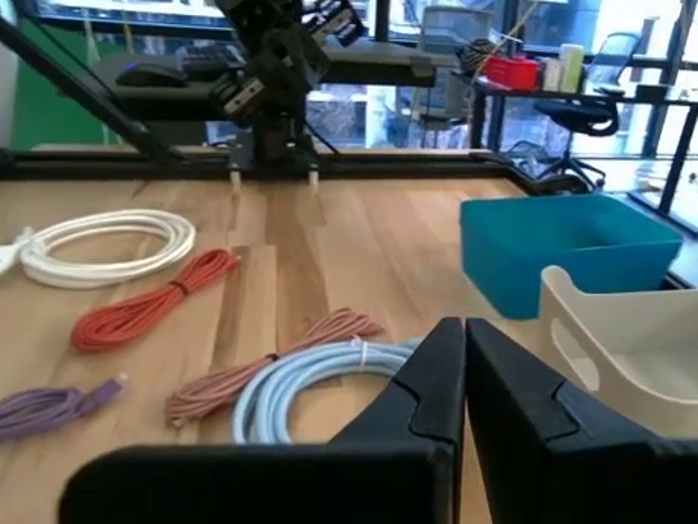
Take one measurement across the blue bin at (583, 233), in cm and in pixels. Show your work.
Actual span ≈ 19.3 cm
Opposite edges: (462, 261), (677, 251)
Apparent span = √((677 - 462)² + (261 - 251)²) = 215 px
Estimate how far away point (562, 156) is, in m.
3.70
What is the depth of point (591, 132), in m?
3.07
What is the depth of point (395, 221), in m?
0.60
